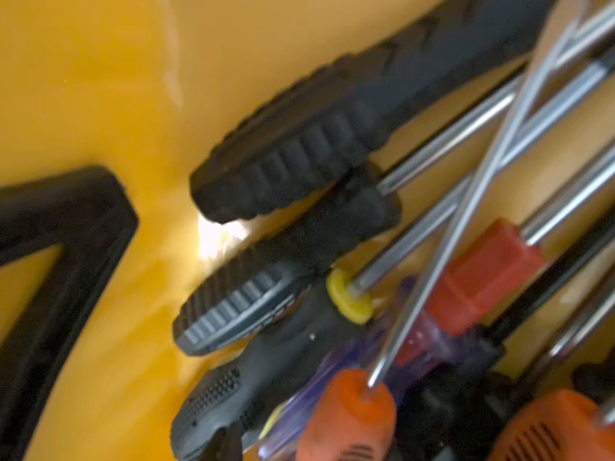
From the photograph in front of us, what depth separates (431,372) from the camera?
0.088m

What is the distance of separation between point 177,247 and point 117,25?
0.055m

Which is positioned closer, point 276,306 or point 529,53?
point 529,53

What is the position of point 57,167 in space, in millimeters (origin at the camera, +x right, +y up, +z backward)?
(-49, 11, -72)

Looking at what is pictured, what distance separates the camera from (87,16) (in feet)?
0.219

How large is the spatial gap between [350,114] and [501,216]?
43 millimetres

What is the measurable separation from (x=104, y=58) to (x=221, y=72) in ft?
0.077

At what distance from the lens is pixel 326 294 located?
0.301ft

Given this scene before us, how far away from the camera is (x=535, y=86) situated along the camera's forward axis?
0.063 meters

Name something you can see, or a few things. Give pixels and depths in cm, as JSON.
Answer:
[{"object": "black handles", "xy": [368, 91], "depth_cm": 6.8}, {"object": "orange screwdriver", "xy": [340, 448], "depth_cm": 7.7}]

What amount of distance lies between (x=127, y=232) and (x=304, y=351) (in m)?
0.052

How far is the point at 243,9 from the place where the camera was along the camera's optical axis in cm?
7.7

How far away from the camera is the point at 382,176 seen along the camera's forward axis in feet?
0.265

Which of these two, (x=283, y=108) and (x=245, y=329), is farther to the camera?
(x=245, y=329)

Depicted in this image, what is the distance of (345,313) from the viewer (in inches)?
3.55

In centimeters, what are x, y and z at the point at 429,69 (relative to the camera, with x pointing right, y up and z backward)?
(2.2, 2.7, -6.5)

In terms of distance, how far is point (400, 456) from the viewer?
0.081m

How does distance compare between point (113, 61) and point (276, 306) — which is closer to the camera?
point (113, 61)
